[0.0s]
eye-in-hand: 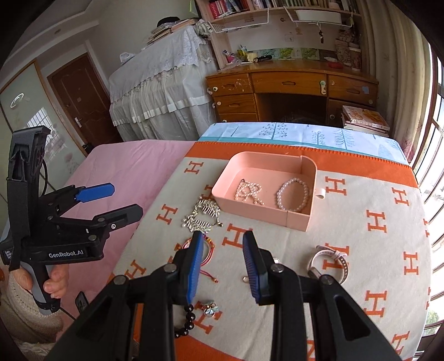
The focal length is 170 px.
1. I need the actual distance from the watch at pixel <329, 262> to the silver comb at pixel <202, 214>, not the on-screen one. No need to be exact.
Approx. 10 in
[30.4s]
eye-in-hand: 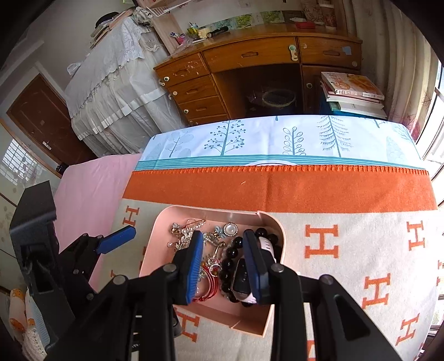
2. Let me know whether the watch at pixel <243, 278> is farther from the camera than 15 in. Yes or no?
No
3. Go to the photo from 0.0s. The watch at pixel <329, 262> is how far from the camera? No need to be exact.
Approx. 8 in
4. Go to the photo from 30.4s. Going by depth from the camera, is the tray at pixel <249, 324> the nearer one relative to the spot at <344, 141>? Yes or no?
Yes
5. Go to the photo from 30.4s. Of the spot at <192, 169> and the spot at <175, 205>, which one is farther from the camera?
The spot at <192, 169>
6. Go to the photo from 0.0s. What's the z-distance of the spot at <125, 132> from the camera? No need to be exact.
Approx. 75 in
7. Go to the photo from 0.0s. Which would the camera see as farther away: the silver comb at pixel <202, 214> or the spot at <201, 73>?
The spot at <201, 73>
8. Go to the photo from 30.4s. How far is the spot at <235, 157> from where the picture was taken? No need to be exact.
Approx. 12 in
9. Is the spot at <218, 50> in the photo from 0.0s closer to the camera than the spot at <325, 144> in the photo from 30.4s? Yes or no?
No
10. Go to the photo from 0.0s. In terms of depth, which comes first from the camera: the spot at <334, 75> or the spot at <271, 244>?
The spot at <271, 244>
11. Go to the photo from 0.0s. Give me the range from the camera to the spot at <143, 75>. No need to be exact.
Approx. 49 in
